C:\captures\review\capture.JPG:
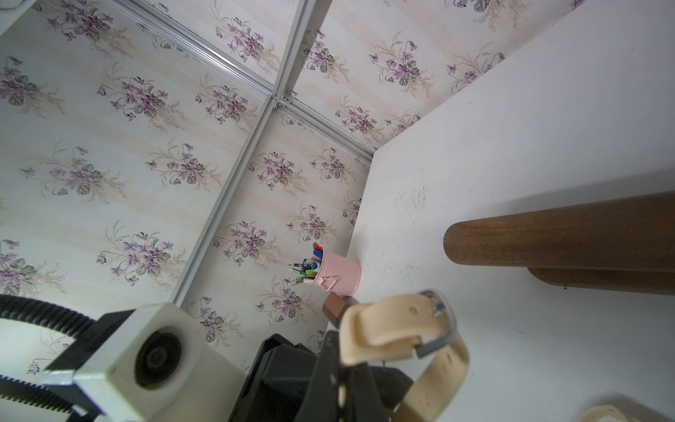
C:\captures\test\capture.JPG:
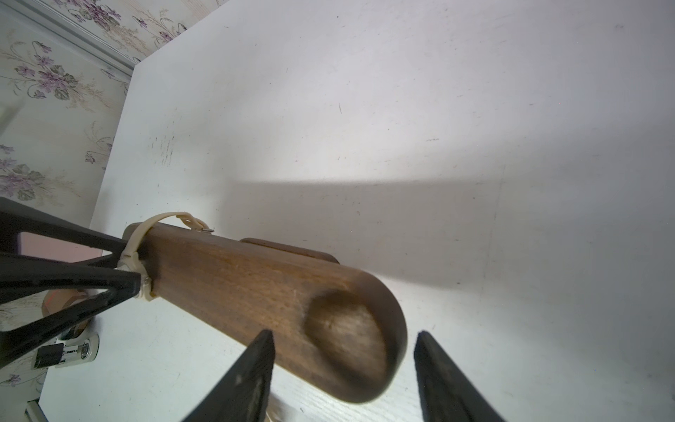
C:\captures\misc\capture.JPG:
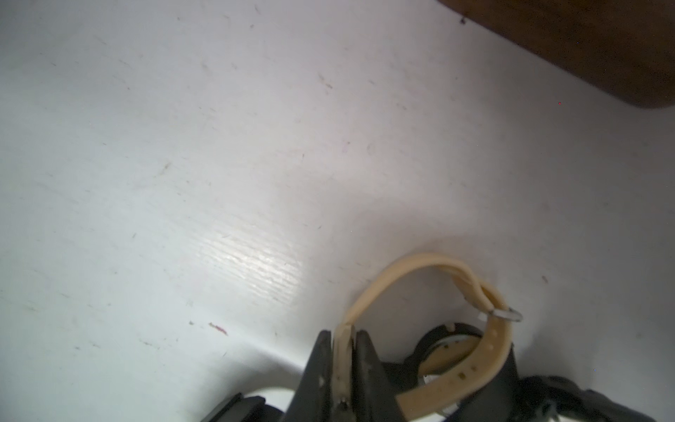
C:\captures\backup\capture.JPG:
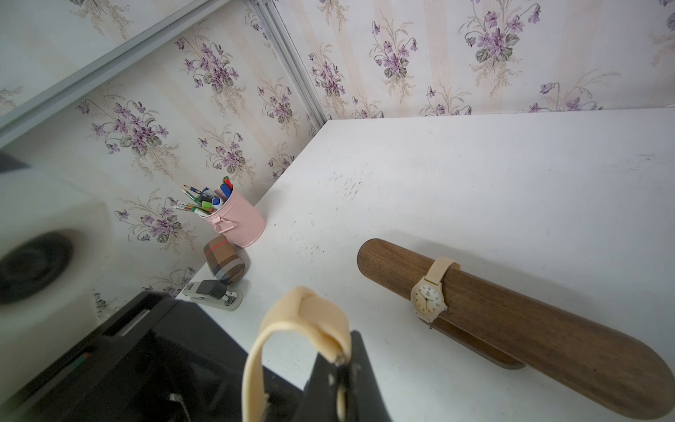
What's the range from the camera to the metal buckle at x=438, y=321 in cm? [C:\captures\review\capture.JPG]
9.1
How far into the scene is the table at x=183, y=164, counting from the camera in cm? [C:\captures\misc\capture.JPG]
10.6
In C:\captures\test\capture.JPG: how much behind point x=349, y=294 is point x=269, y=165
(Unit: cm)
17.5
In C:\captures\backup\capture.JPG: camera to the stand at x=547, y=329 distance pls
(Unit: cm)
18.9
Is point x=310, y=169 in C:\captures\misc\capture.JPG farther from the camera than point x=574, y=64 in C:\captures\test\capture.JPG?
Nope
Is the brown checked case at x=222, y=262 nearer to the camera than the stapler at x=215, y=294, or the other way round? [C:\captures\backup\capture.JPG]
stapler
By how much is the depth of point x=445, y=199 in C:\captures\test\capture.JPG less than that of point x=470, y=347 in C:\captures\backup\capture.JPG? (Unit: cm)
9.5
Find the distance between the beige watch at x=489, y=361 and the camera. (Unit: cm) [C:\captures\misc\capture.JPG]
9.4
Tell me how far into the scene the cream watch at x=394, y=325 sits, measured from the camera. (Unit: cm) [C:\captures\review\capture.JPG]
8.7
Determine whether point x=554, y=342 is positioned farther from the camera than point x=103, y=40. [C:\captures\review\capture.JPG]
Nope
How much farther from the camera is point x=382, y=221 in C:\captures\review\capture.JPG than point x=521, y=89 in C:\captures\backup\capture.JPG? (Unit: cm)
16.8
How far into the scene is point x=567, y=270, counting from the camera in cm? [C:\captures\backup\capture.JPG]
27.8
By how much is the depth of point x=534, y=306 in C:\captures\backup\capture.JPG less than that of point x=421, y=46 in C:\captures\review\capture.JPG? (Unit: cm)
33.3
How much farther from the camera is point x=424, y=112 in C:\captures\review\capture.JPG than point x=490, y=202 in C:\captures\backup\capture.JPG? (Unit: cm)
30.1
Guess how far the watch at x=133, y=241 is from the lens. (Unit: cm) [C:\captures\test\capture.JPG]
17.7
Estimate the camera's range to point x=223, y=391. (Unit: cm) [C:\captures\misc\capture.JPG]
12.0
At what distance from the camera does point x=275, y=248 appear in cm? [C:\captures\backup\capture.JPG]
52.4
